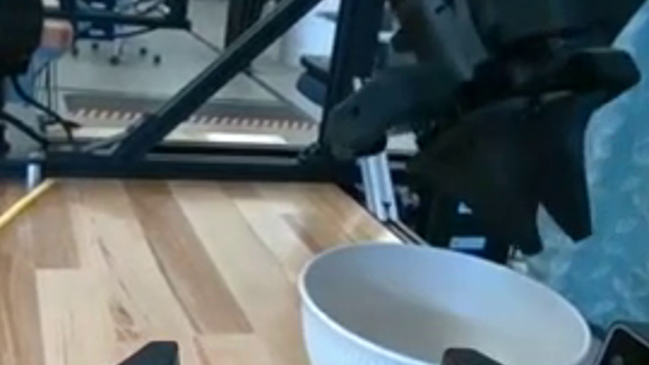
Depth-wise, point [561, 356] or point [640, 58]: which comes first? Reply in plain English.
Point [561, 356] is nearer the lens.
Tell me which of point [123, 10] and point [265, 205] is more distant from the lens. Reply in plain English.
That would be point [123, 10].
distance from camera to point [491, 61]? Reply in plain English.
15.5 inches from the camera.
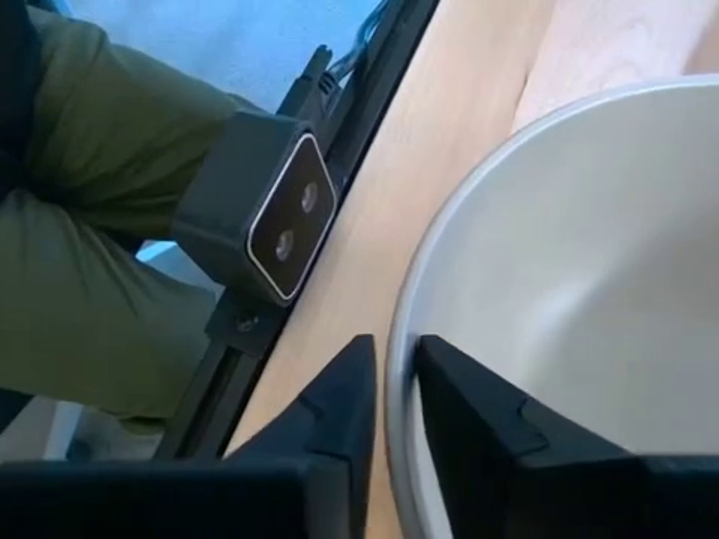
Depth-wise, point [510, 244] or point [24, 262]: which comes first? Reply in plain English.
Point [510, 244] is nearer the lens.
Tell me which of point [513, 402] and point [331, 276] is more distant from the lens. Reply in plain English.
That would be point [331, 276].
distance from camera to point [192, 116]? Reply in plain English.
20.6 inches from the camera.
